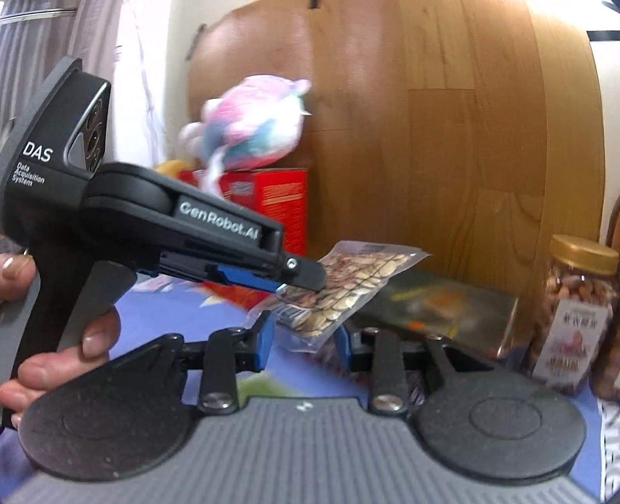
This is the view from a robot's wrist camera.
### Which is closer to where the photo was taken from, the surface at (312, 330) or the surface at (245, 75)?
surface at (312, 330)

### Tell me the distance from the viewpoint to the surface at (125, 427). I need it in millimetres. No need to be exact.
42

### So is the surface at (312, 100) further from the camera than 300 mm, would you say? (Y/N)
Y

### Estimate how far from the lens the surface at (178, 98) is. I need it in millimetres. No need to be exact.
629

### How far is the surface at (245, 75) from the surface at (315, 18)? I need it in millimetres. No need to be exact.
177

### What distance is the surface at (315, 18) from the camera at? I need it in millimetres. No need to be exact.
344

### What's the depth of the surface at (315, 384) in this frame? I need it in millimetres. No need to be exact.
272

